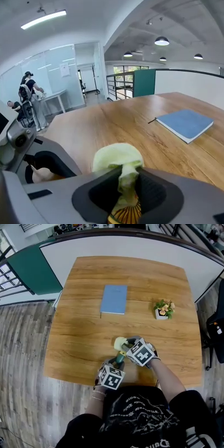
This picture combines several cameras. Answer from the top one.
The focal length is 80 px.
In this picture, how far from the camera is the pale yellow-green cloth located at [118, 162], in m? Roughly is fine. I'd estimate 0.09 m.
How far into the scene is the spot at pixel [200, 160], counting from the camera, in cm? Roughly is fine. Maybe 10 cm.
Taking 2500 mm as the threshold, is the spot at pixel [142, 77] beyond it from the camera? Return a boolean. False
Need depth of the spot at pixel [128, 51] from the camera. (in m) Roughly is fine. 4.68 m.
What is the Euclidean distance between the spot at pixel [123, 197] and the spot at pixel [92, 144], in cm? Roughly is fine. My estimate is 16 cm.
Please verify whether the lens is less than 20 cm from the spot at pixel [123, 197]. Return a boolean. True
